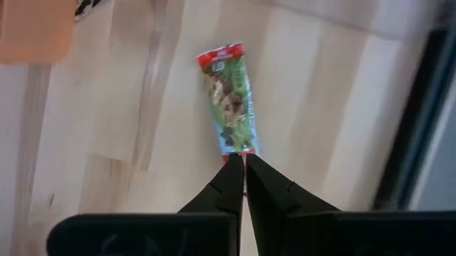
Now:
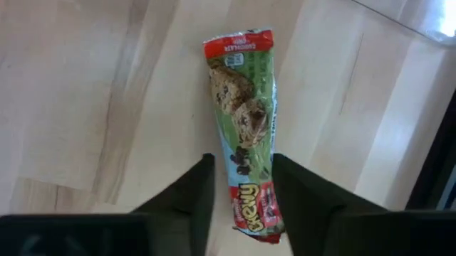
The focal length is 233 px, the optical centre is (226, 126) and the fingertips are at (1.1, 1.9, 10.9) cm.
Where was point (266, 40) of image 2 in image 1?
[238, 50]
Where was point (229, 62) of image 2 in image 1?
[215, 68]
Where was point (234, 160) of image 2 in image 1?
[223, 136]
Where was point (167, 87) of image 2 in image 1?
[177, 89]
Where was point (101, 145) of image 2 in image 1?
[136, 131]
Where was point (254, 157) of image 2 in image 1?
[236, 133]
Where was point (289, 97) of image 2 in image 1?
[266, 88]
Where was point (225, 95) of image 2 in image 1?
[214, 91]
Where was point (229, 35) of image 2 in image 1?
[214, 49]
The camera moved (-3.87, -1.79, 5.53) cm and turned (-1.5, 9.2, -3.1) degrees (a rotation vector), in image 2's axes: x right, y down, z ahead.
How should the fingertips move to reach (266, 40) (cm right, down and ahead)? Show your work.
In image 1: (238, 50)
Lens distortion: small
Without the rotation = (238, 50) rotated by (1.5, -9.2, 3.1) degrees = (205, 43)
Parallax in x = 205 - 266 = -61 px
Pixels from centre = 205 - 226 = -21 px
Depth = (focal length × move right - pixels from centre × move ahead) / parallax = (233 × (-3.87) - (-21) × 5.53) / (-61) = (-901.71 - (-116.13)) / (-61) = -785.58 / (-61) = 12.9 cm
Right of the camera = (x - centre x) × depth / focal length = (266 - 226) × 12.9 / 233 = 2.2 cm
Down from the camera = (y - centre y) × depth / focal length = (40 - 126) × 12.9 / 233 = -4.8 cm
Offset = (right, down, depth) - fingertips = (2.2, -4.8, 12.9) - (1.1, 1.9, 10.9) = (1.1, -6.7, 2.0) cm
Between the fingers? no
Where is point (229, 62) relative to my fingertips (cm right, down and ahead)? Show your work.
In image 1: (215, 68)
Lens distortion: small
Without the rotation = (215, 68) rotated by (1.5, -9.2, 3.1) degrees = (180, 59)
Parallax in x = 180 - 229 = -49 px
Pixels from centre = 180 - 226 = -46 px
Depth = (focal length × move right - pixels from centre × move ahead) / parallax = (233 × (-3.87) - (-46) × 5.53) / (-49) = (-901.71 - (-254.38)) / (-49) = -647.33 / (-49) = 13.2 cm
Right of the camera = (x - centre x) × depth / focal length = (229 - 226) × 13.2 / 233 = 0.2 cm
Down from the camera = (y - centre y) × depth / focal length = (62 - 126) × 13.2 / 233 = -3.6 cm
Offset = (right, down, depth) - fingertips = (0.2, -3.6, 13.2) - (1.1, 1.9, 10.9) = (-0.9, -5.5, 2.3) cm
Between the fingers? no
